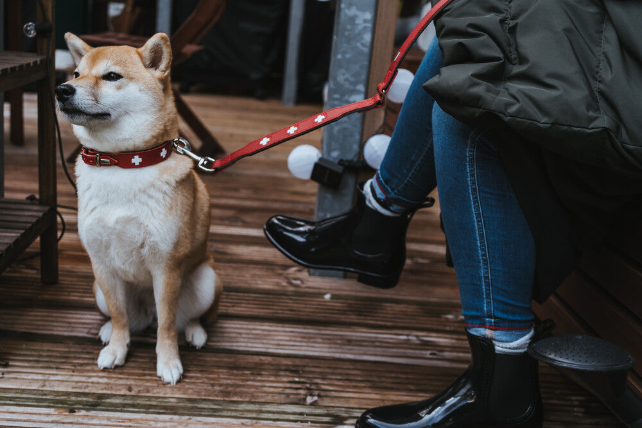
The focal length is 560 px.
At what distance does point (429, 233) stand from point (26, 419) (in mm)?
1678

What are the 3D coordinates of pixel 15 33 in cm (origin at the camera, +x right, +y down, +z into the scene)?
(-143, -85, 260)

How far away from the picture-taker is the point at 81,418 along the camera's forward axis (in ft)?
3.53

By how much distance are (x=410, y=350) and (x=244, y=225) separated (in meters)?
0.95

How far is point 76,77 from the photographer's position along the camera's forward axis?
1168 mm

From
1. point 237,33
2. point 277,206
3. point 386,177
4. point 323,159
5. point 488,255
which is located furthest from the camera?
point 237,33

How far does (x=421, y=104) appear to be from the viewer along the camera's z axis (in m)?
1.21

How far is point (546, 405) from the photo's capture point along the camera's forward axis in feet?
4.16

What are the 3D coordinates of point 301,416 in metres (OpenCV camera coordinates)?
(-0.04, 0.42, 1.16)

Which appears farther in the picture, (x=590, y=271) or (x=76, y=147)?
(x=76, y=147)

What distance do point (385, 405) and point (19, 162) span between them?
220 centimetres

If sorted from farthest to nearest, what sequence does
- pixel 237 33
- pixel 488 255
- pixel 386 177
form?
pixel 237 33, pixel 386 177, pixel 488 255

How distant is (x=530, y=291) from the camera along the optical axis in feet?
3.42

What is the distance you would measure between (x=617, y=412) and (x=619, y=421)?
47 centimetres

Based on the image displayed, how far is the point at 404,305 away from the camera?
1.72 meters

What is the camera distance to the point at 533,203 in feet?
3.28

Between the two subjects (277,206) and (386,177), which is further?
(277,206)

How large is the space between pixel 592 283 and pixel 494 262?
17.8 inches

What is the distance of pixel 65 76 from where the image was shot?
12.8 feet

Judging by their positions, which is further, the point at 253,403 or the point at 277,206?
the point at 277,206

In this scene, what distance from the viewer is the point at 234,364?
1.32m

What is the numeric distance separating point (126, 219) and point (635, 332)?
3.48ft

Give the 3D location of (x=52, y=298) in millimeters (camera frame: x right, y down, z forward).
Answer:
(-736, 230, 1524)
